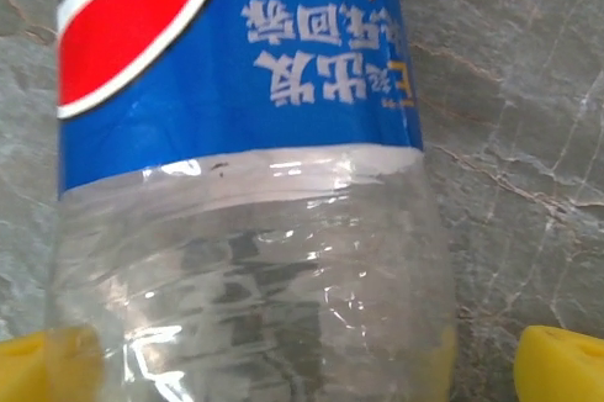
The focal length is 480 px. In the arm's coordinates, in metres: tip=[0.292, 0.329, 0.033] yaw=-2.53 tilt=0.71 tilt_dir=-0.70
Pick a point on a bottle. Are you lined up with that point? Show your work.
Bottle: pixel (254, 270)
Where the gripper would land if it went straight down: (323, 339)
Error right in the picture ~ -0.001 m
Error up in the picture ~ 0.014 m
Picture right, in the arm's axes = (cos(yaw), sin(yaw)) = (cos(-2.53), sin(-2.53)) = (-0.819, -0.574)
Picture up, in the arm's axes = (-sin(yaw), cos(yaw)) = (0.574, -0.819)
Move = error right * picture right + error up * picture up = -0.001 * (-0.819, -0.574) + 0.014 * (0.574, -0.819) = (0.009, -0.011) m
Target = tip + move = (0.292, 0.329) + (0.009, -0.011) = (0.301, 0.318) m
Length of the move = sqrt(0.009**2 + (-0.011)**2) = 0.014 m
Lined up (within 0.02 m)? 0.014 < 0.02, so yes
